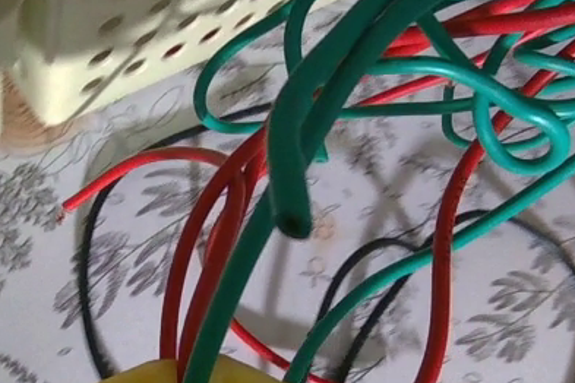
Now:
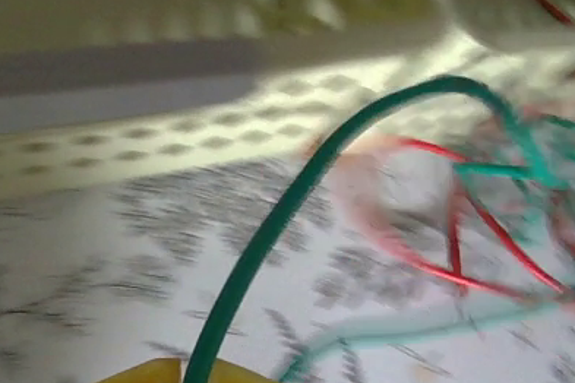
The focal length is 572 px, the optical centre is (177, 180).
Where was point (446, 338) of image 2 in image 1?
hidden
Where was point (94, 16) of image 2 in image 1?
out of view
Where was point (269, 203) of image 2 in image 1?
out of view
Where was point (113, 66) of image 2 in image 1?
out of view
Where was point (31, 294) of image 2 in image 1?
out of view
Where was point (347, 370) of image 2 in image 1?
out of view
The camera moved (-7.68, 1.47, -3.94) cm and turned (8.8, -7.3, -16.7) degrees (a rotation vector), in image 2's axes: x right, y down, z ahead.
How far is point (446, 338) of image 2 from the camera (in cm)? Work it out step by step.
Match in image 1: hidden, so can't triangulate
Depth by eye ~ 20.6 cm
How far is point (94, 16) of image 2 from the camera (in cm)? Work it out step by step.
Match in image 1: out of view, so can't triangulate
Depth by eye ~ 22.5 cm
